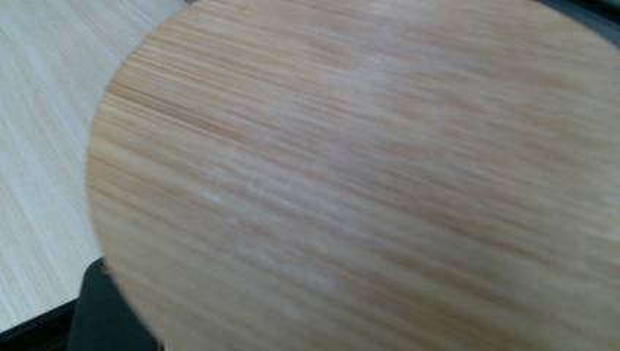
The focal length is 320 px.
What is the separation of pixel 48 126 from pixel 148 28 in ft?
0.308

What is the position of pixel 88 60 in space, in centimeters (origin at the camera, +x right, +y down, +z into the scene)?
(-14.1, -7.3, 20.1)

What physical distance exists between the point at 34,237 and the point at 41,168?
3.8 centimetres

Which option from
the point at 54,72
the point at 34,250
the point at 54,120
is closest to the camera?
the point at 34,250

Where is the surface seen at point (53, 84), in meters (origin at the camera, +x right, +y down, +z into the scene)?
(-0.154, -0.055, 0.190)

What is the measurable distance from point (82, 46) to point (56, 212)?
124mm

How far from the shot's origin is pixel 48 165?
0.160 metres

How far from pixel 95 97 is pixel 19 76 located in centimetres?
5.3

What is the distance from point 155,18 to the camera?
0.742 ft

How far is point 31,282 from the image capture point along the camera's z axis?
131 millimetres

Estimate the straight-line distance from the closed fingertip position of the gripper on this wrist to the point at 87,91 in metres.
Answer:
0.169

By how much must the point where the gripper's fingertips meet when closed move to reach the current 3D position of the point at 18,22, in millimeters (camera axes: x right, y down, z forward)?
(-213, -114, 110)

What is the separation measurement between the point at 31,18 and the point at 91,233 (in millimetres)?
189

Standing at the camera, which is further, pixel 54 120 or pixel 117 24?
pixel 117 24

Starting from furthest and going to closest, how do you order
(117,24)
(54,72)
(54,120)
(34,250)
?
(117,24)
(54,72)
(54,120)
(34,250)

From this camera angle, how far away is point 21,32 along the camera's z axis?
217 millimetres

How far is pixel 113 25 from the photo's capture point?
22.0cm

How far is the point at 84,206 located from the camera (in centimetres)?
14.9

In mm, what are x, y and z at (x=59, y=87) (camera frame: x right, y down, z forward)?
(-150, -53, 188)

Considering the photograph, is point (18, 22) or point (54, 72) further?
point (18, 22)

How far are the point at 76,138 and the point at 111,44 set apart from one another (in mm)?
79

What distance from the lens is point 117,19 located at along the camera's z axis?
8.81 inches

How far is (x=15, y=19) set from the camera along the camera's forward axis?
0.225 metres

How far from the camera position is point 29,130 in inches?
6.74

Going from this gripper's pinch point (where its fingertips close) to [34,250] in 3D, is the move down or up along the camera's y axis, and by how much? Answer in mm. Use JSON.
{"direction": "down", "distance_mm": 27}
